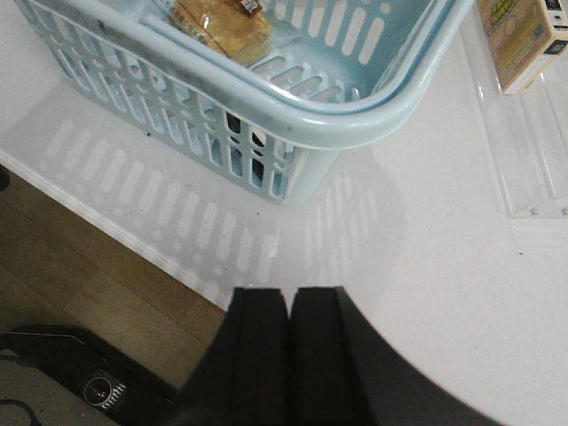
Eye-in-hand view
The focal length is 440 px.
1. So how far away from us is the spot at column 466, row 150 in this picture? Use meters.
It's about 0.440 metres away.
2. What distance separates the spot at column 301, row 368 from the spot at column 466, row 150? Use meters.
Close to 0.409 metres.
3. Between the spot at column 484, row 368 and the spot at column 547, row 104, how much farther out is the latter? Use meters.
0.119 metres farther.
